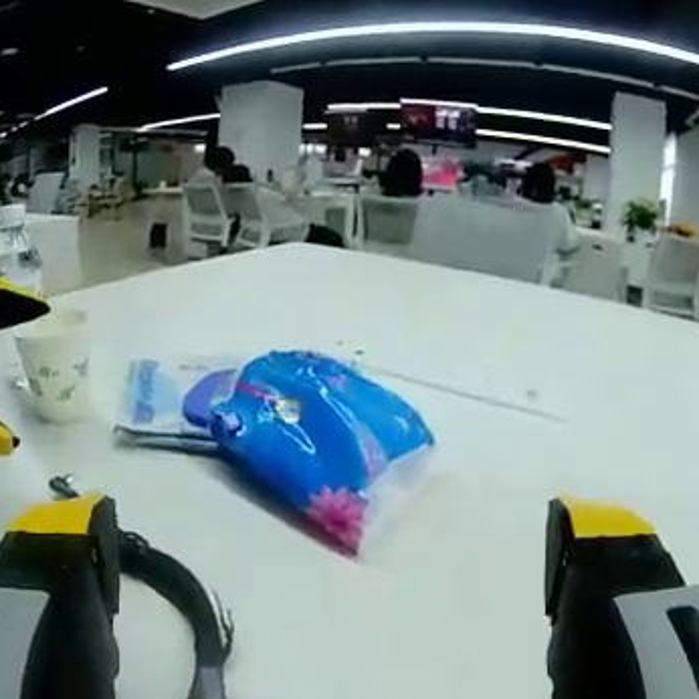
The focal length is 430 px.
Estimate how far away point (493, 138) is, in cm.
506.4
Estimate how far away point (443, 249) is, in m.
1.460
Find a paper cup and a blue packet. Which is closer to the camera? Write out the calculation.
Paper cup: pixel (53, 342), depth ≈ 28.1 cm
Blue packet: pixel (322, 437), depth ≈ 24.7 cm
Comparison: 24.7 < 28.1
Answer: blue packet
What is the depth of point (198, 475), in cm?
27.5
